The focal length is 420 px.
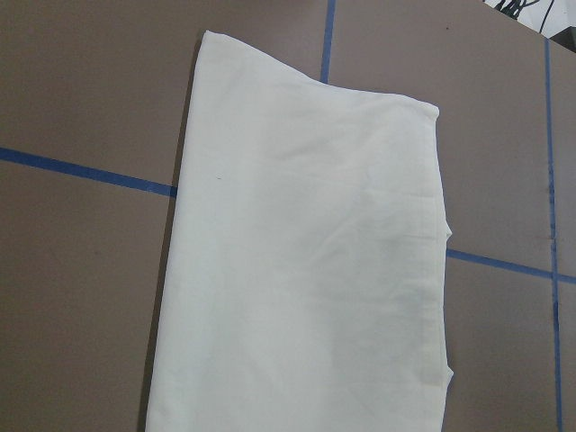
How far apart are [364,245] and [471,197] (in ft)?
0.637

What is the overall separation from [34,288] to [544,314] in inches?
23.92

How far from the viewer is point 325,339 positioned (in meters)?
0.424

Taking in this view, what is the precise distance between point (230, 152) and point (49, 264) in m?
0.188

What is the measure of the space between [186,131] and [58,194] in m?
0.126

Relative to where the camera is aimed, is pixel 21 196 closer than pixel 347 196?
Yes

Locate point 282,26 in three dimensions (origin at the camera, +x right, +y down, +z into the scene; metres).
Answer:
(-0.007, -0.219, 0.478)

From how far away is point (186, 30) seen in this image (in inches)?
16.81

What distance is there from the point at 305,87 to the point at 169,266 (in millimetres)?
251

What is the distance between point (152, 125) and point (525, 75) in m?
0.580

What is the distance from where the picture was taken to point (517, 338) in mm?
543

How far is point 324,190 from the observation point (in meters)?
0.457

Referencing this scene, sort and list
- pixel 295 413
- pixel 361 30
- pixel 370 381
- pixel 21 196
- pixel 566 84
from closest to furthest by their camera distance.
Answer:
pixel 21 196
pixel 295 413
pixel 370 381
pixel 361 30
pixel 566 84

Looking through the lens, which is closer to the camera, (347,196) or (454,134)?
(347,196)

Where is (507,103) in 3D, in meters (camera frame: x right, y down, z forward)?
(0.327, -0.171, 0.625)

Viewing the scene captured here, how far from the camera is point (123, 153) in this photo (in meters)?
0.378

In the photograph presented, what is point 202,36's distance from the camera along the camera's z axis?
17.05 inches

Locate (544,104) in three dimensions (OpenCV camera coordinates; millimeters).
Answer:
(408, -181, 663)

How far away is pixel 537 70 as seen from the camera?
0.671 metres

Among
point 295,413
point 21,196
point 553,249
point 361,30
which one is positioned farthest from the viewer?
point 553,249

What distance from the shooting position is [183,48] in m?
0.422

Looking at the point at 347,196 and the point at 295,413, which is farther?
the point at 347,196

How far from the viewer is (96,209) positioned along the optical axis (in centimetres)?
36.0
